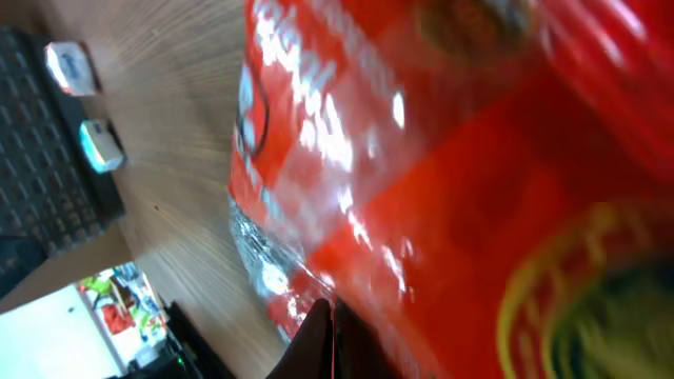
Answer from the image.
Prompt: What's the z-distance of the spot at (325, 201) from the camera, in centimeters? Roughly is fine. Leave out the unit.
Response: 9

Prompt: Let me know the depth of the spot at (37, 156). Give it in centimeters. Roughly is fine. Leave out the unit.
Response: 51

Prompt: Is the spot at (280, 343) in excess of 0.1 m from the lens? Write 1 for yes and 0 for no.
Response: 1

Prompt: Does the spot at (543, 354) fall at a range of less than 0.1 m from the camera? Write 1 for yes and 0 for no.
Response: 1

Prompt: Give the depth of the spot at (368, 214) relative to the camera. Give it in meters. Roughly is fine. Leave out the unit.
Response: 0.08

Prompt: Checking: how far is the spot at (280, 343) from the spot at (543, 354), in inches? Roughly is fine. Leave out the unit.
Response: 7

